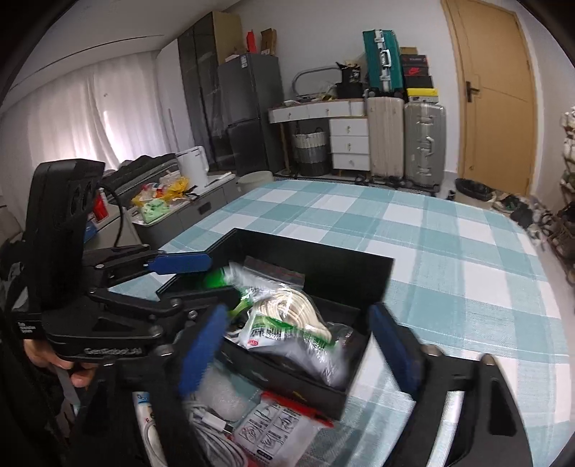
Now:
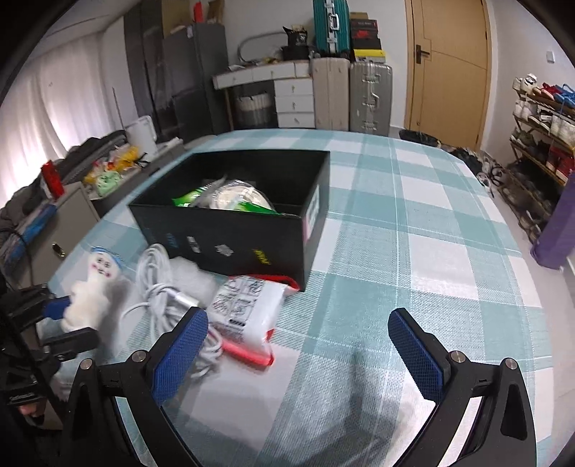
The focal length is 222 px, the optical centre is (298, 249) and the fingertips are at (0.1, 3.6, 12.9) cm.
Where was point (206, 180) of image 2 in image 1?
[250, 257]
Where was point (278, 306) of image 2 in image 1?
[308, 444]
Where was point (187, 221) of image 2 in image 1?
[220, 342]
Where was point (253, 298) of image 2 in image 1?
[284, 434]
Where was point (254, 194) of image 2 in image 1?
[300, 302]
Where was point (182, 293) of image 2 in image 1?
[211, 414]
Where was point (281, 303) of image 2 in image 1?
[312, 440]
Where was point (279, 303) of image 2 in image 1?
[309, 443]
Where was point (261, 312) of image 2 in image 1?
[290, 450]
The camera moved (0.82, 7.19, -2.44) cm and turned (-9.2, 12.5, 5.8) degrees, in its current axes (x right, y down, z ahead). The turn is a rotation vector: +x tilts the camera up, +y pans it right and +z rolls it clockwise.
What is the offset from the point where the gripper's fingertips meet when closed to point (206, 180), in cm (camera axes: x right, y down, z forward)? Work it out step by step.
Match in image 1: (250, 257)
Lens distortion: too large to triangulate
Depth by eye: about 26.5 cm
Right of the camera: about -12.2 cm
Down from the camera: about -9.1 cm
From the fingertips = (right, down, depth) - fingertips = (-12.2, -9.1, 26.5) - (0.1, 3.6, 12.9) = (-12.3, -12.7, 13.6) cm
Between the fingers? no
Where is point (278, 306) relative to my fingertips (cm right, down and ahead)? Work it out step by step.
Match in image 1: (308, 444)
Lens distortion: too large to triangulate
Depth by eye: about 14.7 cm
Right of the camera = (x - centre x) * depth / focal length = (278 - 298) * 14.7 / 222 = -1.3 cm
Down from the camera = (y - centre y) * depth / focal length = (306 - 249) * 14.7 / 222 = 3.8 cm
From the fingertips = (right, down, depth) - fingertips = (-1.3, 3.8, 14.7) - (0.1, 3.6, 12.9) = (-1.4, 0.2, 1.8) cm
Between the fingers? no
